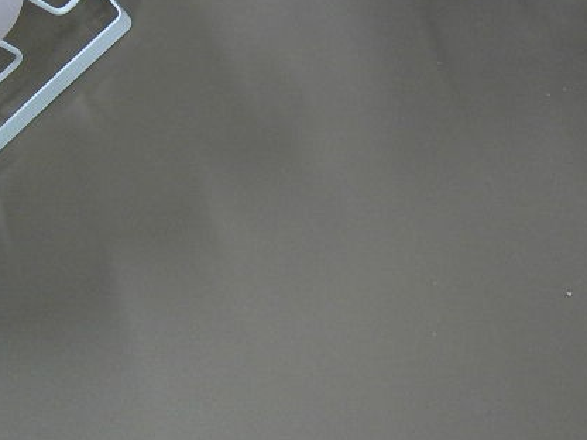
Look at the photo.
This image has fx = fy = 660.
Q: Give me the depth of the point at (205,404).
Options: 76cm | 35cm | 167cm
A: 35cm
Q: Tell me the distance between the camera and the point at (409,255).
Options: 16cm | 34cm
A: 34cm
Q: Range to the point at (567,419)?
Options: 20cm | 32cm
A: 32cm
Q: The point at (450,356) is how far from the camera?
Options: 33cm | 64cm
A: 33cm
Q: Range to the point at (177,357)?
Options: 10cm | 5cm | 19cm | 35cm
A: 35cm
